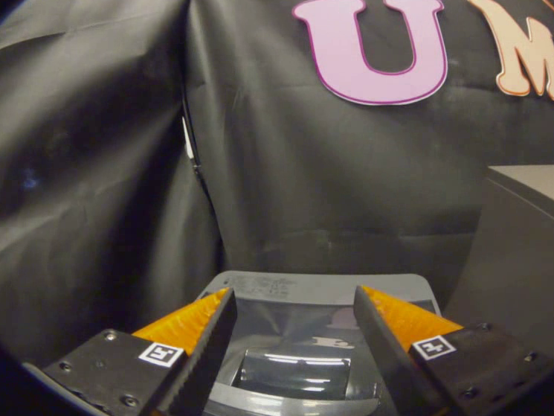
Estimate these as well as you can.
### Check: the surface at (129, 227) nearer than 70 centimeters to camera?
yes

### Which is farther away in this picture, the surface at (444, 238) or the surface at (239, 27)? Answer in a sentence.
The surface at (444, 238) sits farther back.

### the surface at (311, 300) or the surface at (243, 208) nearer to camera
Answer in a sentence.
The surface at (311, 300) is nearer.

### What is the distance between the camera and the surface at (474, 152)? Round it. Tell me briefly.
Looks like 36 centimeters.

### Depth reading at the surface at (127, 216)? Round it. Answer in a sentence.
I'd estimate 36 centimeters.

